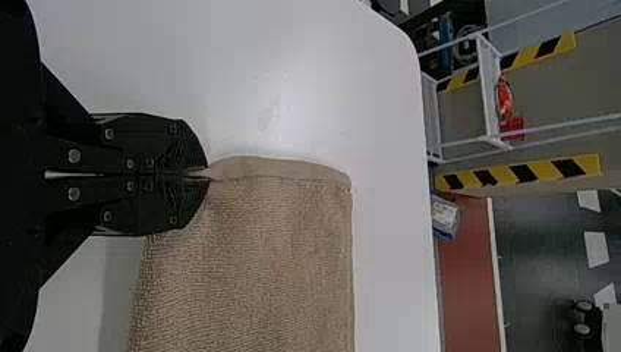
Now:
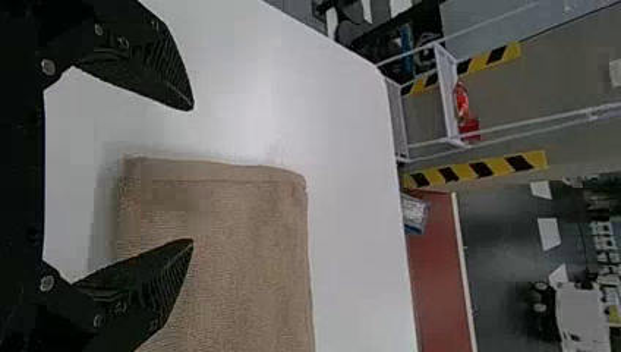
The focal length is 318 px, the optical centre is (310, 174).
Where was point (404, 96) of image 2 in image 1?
[441, 92]
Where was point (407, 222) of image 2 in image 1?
[437, 226]
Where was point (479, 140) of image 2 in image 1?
[523, 140]
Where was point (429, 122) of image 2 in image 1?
[467, 120]
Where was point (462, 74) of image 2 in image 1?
[506, 68]
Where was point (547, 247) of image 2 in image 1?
[593, 263]
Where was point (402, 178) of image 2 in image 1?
[433, 179]
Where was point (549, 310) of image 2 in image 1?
[593, 332]
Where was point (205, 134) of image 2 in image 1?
[176, 86]
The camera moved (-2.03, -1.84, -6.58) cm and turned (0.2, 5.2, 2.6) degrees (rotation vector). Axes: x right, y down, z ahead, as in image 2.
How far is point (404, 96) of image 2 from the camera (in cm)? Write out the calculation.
In image 1: (441, 92)
Lens distortion: small
With the camera's turn undone = (441, 92) rotated by (-0.2, -5.2, -2.6) degrees = (405, 91)
Shift in y = 91 − 96 = -5 px, too small to triangulate
Estimated depth ≈ 217.4 cm
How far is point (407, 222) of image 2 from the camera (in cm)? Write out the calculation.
In image 1: (437, 226)
Lens distortion: small
With the camera's turn undone = (437, 226) rotated by (-0.2, -5.2, -2.6) degrees = (407, 220)
Shift in y = 220 − 222 = -2 px, too small to triangulate
Estimated depth ≈ 192.8 cm
